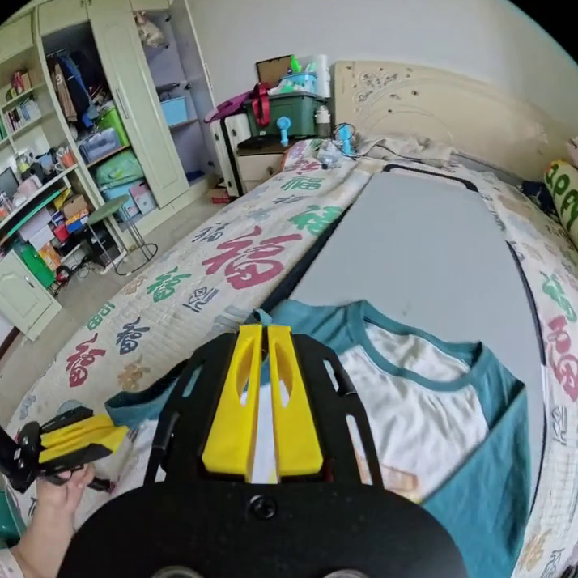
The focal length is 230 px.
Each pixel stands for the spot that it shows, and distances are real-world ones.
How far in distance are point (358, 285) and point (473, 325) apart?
199mm

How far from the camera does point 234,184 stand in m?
1.797

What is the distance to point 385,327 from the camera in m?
0.304

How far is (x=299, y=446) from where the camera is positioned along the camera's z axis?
0.057m

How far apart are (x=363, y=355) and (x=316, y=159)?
108.0cm

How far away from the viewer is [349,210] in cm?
60.1

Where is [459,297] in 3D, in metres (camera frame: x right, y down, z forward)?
(0.290, 0.001, 0.334)

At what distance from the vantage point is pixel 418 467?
168 millimetres

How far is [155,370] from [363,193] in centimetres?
72.4

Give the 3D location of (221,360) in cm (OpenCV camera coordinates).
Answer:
(-2.8, 2.9, 8.9)

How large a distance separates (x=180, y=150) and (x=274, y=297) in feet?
8.428

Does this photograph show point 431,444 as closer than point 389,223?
Yes

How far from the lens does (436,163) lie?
0.985 meters

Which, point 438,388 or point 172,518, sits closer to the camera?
point 172,518

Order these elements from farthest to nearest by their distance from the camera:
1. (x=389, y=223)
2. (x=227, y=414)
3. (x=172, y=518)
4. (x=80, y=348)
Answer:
1. (x=389, y=223)
2. (x=80, y=348)
3. (x=227, y=414)
4. (x=172, y=518)

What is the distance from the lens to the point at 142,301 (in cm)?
45.0

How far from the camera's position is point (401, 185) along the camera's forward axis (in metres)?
0.741

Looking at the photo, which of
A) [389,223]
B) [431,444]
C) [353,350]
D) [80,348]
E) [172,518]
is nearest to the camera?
[172,518]

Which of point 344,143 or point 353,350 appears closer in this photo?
point 353,350

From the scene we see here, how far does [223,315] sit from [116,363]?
0.741 feet

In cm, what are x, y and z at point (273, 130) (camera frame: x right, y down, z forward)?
(-8.5, -111.0, 142.8)

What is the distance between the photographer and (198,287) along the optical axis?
0.448 m

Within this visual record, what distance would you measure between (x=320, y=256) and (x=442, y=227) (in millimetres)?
341
